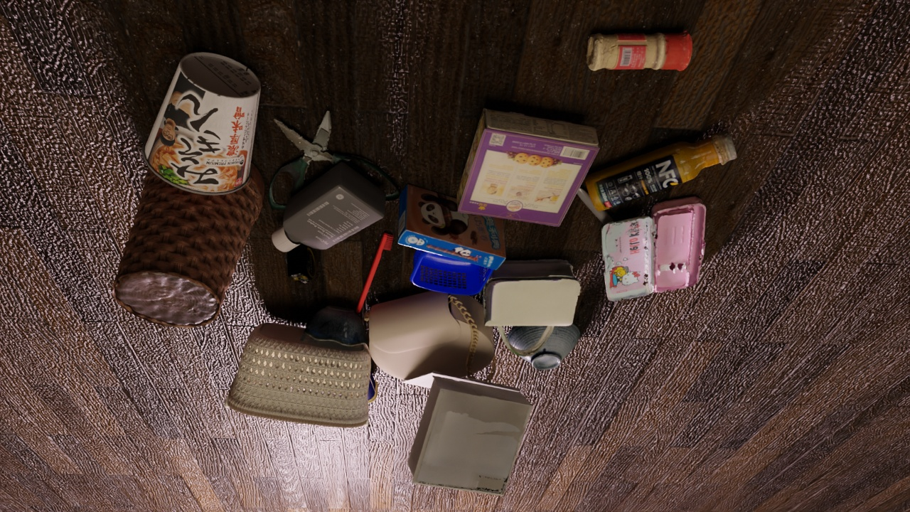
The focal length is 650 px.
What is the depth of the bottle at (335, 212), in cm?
90.2
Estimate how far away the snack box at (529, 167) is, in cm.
82.5
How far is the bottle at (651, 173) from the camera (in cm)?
85.5
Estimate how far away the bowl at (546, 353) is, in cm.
120.3
